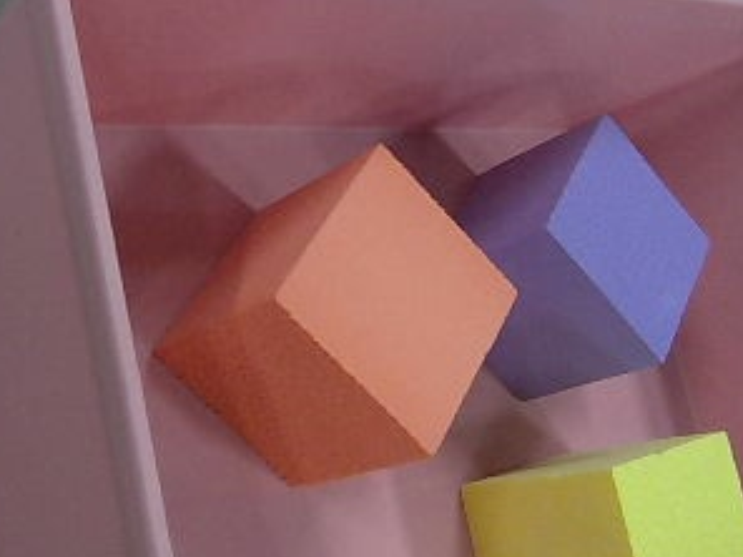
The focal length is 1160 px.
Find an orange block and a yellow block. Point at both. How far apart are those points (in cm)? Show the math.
Orange block: at (340, 334), depth ≈ 29.3 cm
Yellow block: at (618, 555), depth ≈ 33.9 cm
Gap in the image plane ≈ 10.7 cm
Depth gap = 33.9 - 29.3 = 4.6 cm
Total distance = √(gap in the image plane² + depth gap²) = √(10.7² + 4.6²) = 11.6 cm
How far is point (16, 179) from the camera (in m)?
0.247
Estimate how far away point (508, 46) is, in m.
0.361
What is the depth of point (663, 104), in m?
0.458
